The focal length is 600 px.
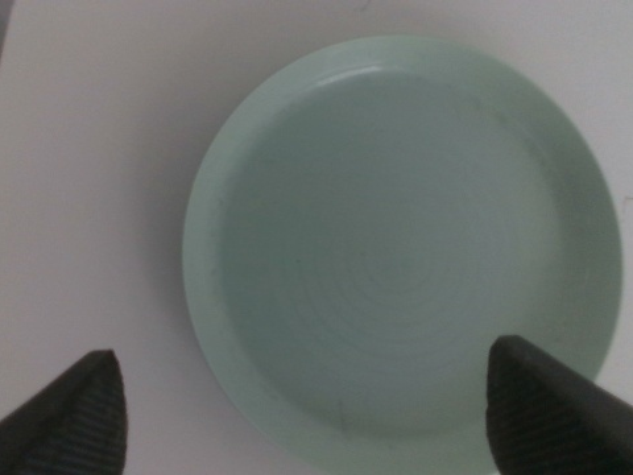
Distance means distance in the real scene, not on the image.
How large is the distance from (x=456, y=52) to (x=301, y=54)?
0.239 ft

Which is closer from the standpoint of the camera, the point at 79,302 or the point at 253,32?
the point at 79,302

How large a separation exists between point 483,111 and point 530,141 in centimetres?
2.6

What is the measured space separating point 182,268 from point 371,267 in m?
0.084

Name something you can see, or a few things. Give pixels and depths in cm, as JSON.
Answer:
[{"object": "mint green bowl", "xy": [404, 238], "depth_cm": 27.4}]

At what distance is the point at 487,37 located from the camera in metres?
0.295

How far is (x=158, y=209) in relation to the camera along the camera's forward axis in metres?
0.264

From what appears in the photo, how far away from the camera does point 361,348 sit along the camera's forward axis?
265mm

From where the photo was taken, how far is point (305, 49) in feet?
0.930

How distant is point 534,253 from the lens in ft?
0.923

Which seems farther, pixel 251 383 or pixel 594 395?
pixel 251 383

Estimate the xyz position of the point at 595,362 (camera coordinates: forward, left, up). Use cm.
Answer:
(26.6, -12.1, -5.4)

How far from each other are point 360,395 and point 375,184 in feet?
0.311

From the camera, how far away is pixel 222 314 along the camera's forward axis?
0.850ft

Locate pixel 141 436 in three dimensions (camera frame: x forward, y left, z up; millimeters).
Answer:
(250, 74, -84)

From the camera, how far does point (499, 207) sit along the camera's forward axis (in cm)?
28.2

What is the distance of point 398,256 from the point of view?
0.272m

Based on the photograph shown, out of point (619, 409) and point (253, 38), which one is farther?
point (253, 38)
